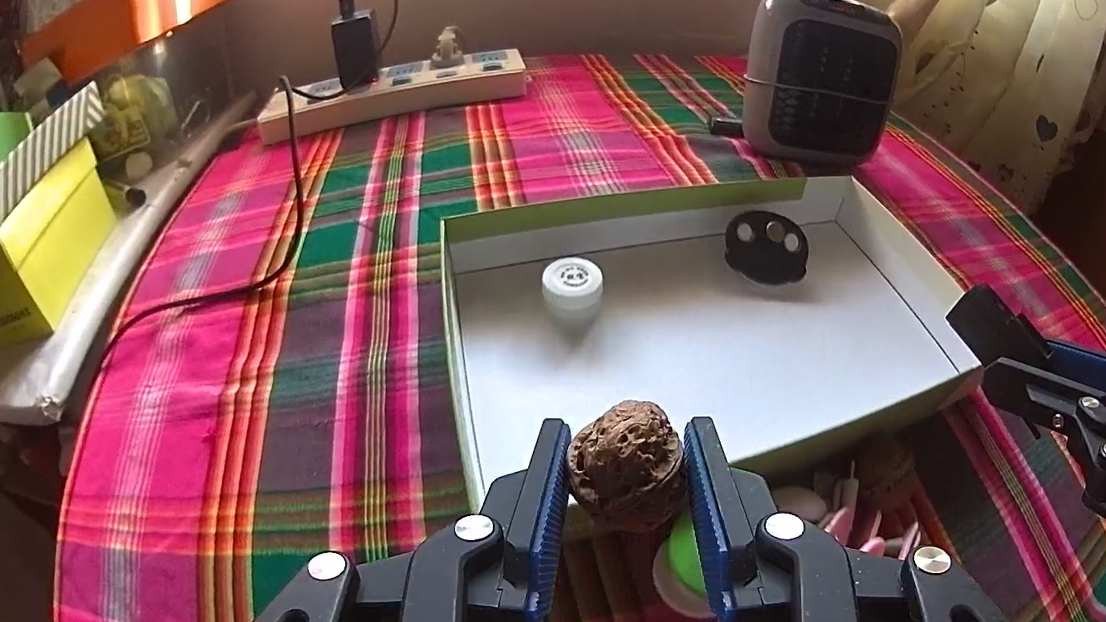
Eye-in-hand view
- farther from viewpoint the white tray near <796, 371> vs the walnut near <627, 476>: the white tray
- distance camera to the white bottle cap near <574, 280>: 21.5 cm
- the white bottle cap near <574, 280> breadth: 2.5 cm
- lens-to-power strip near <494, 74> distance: 38.4 cm
